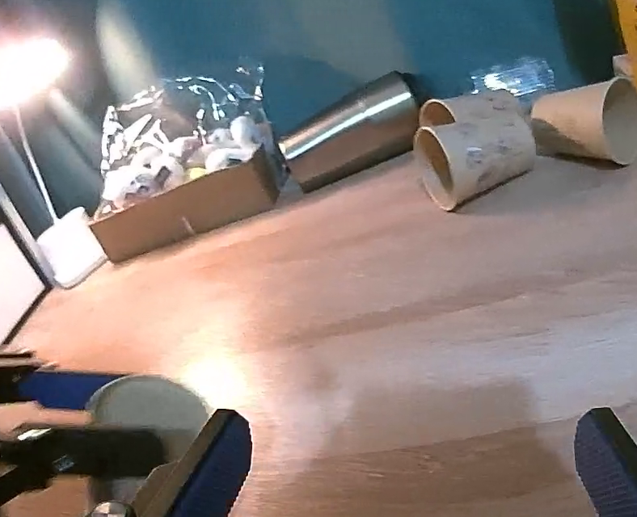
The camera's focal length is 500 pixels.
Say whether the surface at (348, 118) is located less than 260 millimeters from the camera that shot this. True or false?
false

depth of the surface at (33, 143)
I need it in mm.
637 millimeters

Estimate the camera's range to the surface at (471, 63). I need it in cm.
53.4 centimeters

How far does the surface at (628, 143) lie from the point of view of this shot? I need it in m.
0.341 meters

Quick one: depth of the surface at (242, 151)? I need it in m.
0.579 meters

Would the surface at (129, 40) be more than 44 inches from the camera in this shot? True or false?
false

